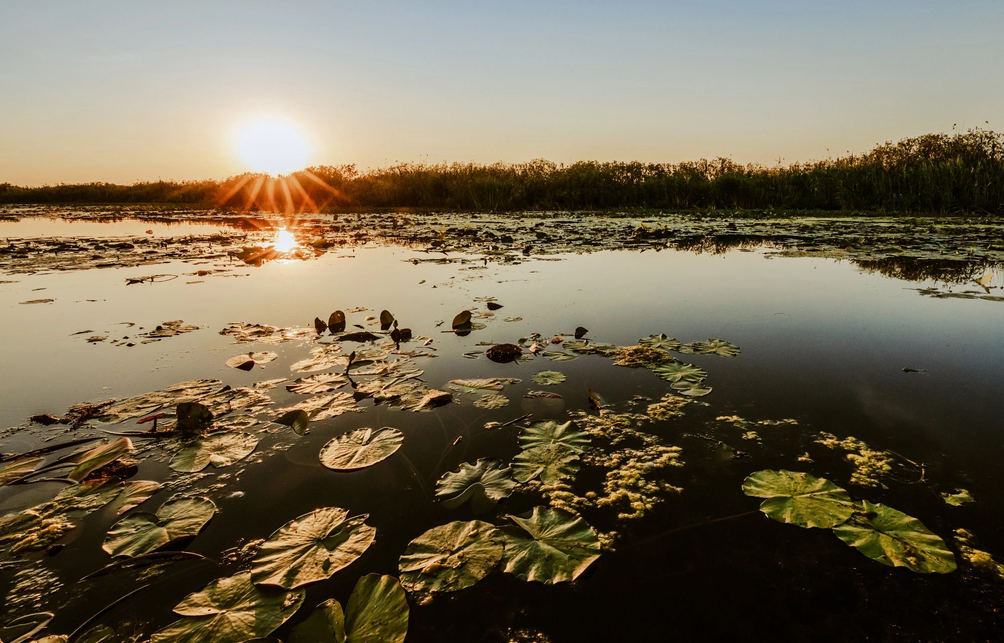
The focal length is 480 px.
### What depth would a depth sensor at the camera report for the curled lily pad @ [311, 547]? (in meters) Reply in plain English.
The camera is 0.92 m from the curled lily pad @ [311, 547].

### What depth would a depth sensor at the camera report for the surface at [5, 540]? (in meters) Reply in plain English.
The camera is 0.96 m from the surface at [5, 540].

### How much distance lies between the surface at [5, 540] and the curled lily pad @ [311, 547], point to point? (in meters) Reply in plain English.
My estimate is 0.63 m.

